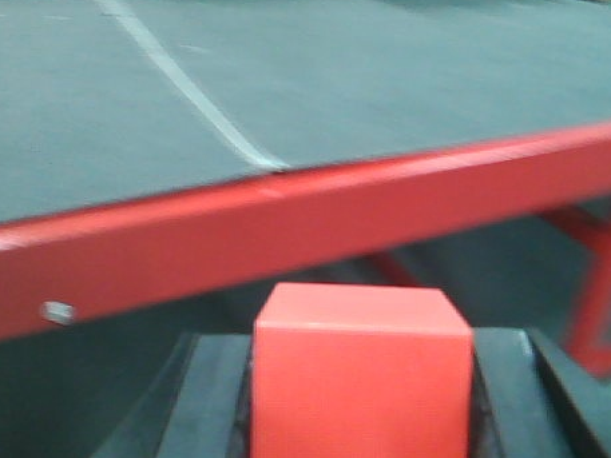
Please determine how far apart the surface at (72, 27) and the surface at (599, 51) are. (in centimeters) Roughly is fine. Around 100 cm
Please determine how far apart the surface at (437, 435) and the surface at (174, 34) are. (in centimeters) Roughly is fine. Around 118 cm
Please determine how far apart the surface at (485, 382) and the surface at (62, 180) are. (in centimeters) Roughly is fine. Around 64 cm
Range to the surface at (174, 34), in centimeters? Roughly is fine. Around 119 cm
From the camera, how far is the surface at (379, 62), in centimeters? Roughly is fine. Around 113 cm
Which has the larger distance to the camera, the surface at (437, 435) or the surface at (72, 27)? The surface at (72, 27)
